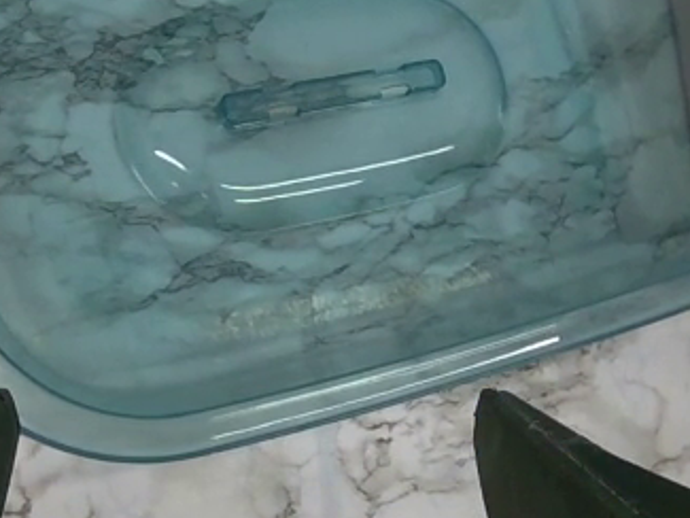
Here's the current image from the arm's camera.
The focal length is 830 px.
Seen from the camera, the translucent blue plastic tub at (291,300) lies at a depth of 347 mm.
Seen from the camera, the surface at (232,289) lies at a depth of 339 mm.
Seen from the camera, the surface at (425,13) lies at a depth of 396 mm.
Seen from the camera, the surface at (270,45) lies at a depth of 365 mm.
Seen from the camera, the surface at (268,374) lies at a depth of 338 mm.
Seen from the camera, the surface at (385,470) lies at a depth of 348 mm.
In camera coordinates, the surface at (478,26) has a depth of 404 mm.
